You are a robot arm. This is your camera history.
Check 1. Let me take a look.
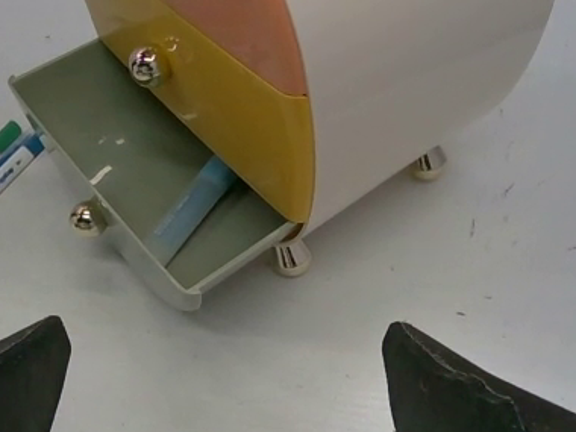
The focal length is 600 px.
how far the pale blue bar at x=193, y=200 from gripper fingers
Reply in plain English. About 25.0cm straight-line.
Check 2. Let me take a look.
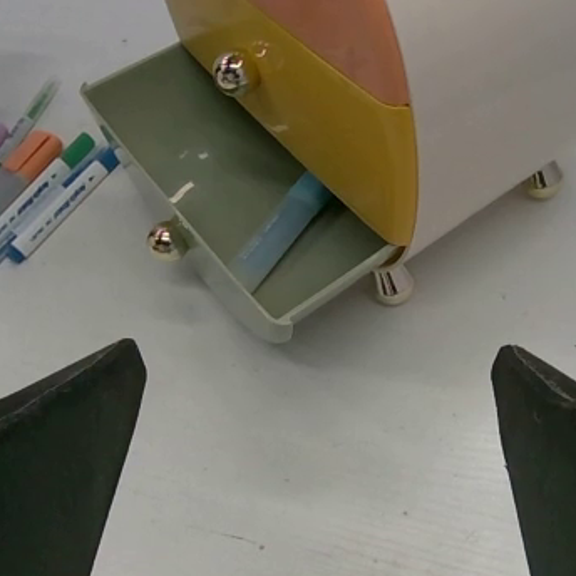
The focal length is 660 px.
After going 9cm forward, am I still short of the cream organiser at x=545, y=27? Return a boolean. True
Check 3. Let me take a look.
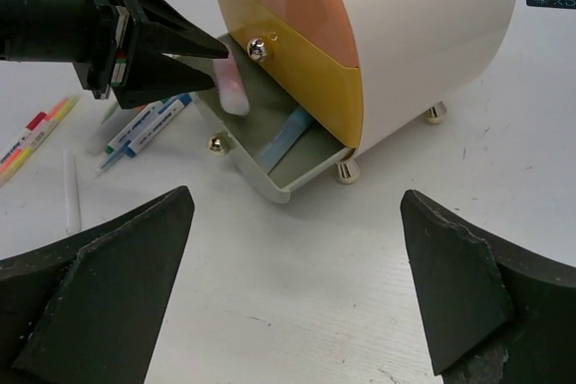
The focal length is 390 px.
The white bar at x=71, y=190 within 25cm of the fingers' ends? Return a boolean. False
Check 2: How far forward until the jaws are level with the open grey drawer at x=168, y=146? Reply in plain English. 24.4cm.
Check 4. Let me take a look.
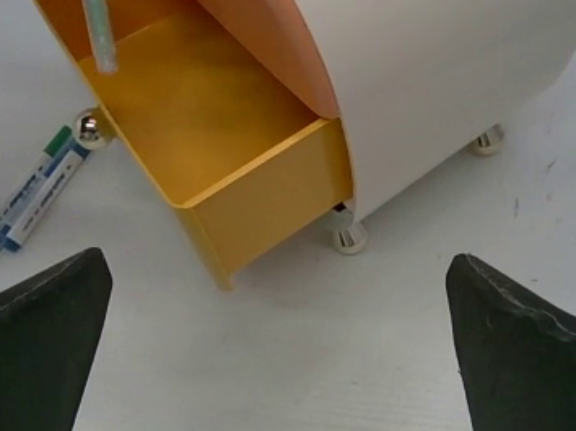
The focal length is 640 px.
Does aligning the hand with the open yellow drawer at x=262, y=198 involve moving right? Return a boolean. False
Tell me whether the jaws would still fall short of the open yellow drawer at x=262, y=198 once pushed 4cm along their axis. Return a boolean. True
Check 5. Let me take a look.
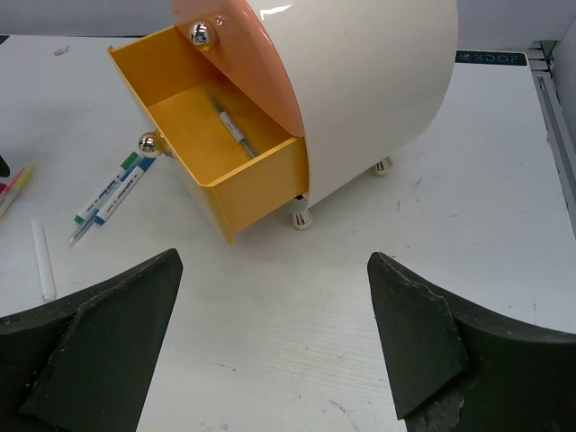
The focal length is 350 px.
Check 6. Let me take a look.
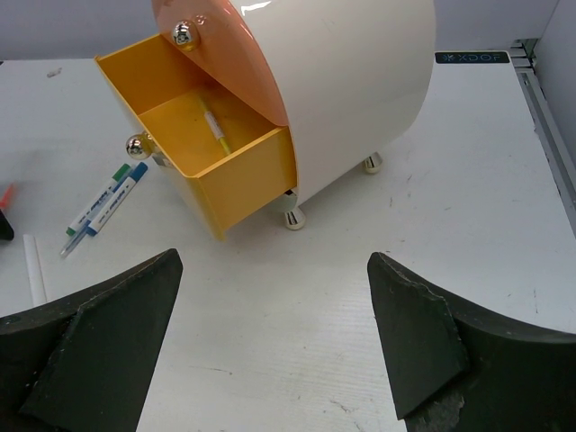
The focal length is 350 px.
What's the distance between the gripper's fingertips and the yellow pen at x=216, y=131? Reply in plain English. Something like 25.7cm.
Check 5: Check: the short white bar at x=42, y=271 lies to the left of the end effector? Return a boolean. True
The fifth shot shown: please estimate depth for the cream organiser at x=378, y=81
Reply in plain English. Maybe 26.5cm.
